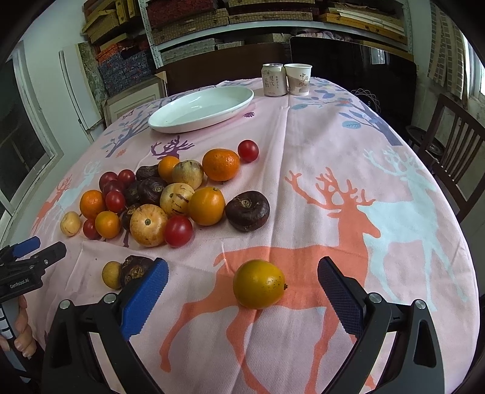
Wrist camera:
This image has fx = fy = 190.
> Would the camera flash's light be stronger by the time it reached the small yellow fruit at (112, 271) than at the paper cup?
yes
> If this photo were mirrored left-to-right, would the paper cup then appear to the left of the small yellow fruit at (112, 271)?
yes
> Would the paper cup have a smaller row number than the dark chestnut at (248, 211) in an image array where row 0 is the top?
yes
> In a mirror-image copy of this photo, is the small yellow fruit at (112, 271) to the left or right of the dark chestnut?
right
